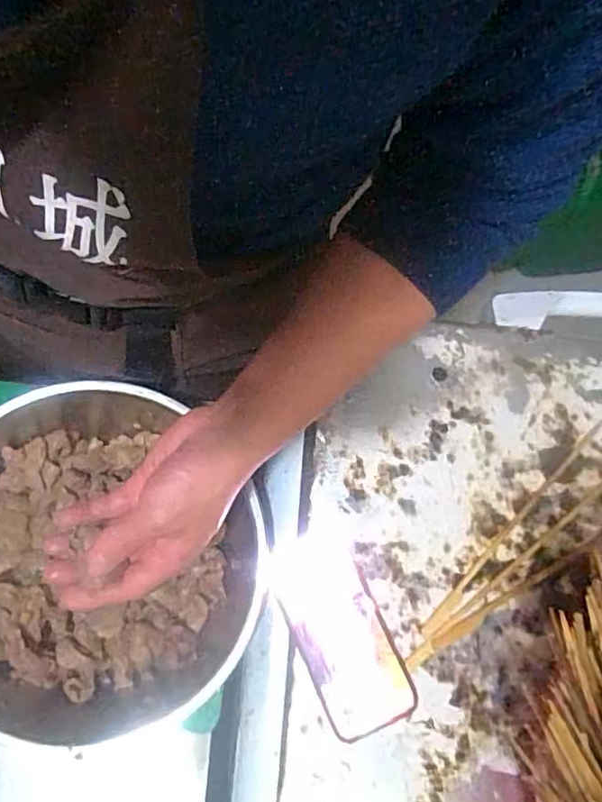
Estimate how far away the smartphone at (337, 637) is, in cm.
52.9
